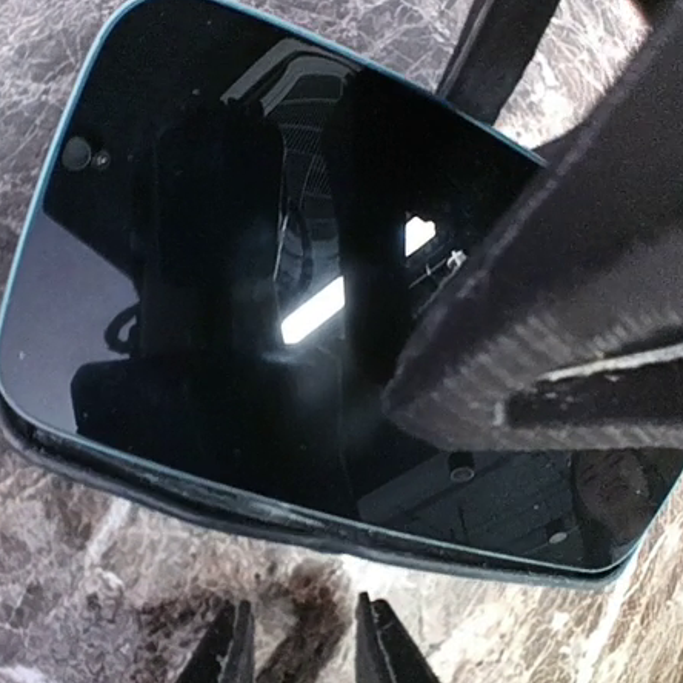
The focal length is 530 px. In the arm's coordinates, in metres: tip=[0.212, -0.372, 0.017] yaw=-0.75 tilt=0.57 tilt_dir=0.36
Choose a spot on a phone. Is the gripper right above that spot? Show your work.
Phone: pixel (256, 206)
Spot straight below the gripper: (297, 612)
Error right in the image ≈ -0.011 m
Error up in the image ≈ 0.075 m
Image right, in the arm's axes = (cos(yaw), sin(yaw)) = (cos(-0.75), sin(-0.75)) = (0.732, -0.682)
Image up, in the arm's axes = (-sin(yaw), cos(yaw)) = (0.682, 0.732)
Move = error right * image right + error up * image up = -0.011 * (0.732, -0.682) + 0.075 * (0.682, 0.732) = (0.043, 0.062) m
New position = tip + move = (0.212, -0.372) + (0.043, 0.062) = (0.255, -0.310) m
Distance to move = sqrt(0.043^2 + 0.062^2) = 0.075 m
Lined up (within 0.02 m)? 0.075 >= 0.02, so no
